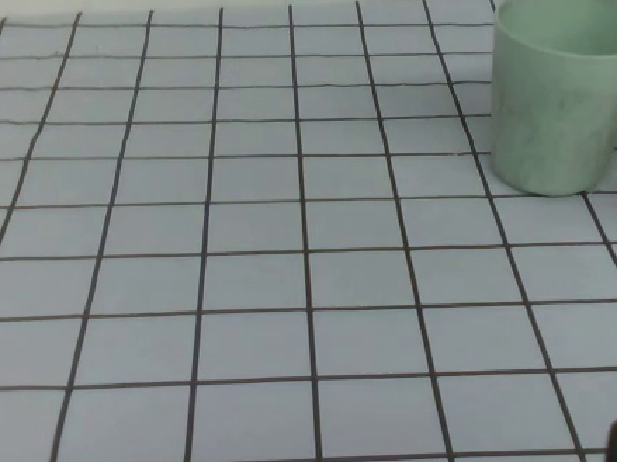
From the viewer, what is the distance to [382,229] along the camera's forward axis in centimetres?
37.9

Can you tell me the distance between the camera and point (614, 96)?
0.364 m

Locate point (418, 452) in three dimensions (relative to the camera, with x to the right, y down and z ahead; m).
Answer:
(0.037, 0.076, 0.289)

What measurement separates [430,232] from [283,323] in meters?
0.087

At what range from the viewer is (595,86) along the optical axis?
358mm

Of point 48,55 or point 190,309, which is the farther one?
point 48,55

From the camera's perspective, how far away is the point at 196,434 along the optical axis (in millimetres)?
293

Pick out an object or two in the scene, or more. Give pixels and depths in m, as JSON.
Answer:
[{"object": "empty green cup", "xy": [569, 86], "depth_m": 0.358}]

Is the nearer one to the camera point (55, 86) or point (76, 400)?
point (76, 400)

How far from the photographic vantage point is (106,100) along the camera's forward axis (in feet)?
1.493

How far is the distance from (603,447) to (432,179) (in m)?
0.160

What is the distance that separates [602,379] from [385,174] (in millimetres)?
145

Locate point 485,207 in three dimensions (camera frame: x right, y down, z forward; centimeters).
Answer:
(8.2, -1.1, 39.4)

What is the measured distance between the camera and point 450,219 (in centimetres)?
38.6

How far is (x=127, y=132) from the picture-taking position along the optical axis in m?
0.432

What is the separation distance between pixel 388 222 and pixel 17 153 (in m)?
0.183

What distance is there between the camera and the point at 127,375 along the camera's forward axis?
312 mm

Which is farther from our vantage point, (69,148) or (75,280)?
(69,148)
